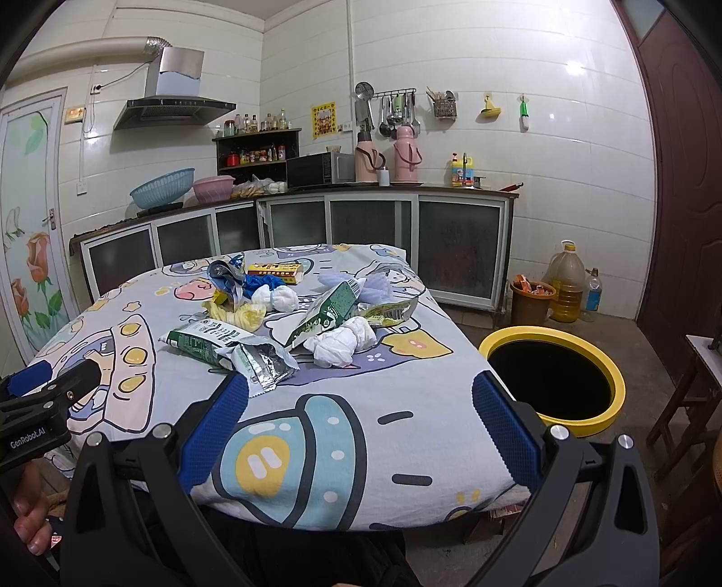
Input: Report the depth value at pixel x=505, y=207. Give it in m. Roughly is fine.
Output: about 1.16 metres
Input: Of pixel x=164, y=303 and pixel x=282, y=61, is the latter farther from the camera? (Y/N)
Output: Y
Input: Please report the distance between the lens and pixel x=514, y=114. Give it in m. Roughly is fine.
Output: about 1.35 metres
Input: What distance separates pixel x=351, y=74 from the camera in m? Roughly is fine.
Output: about 1.77 metres
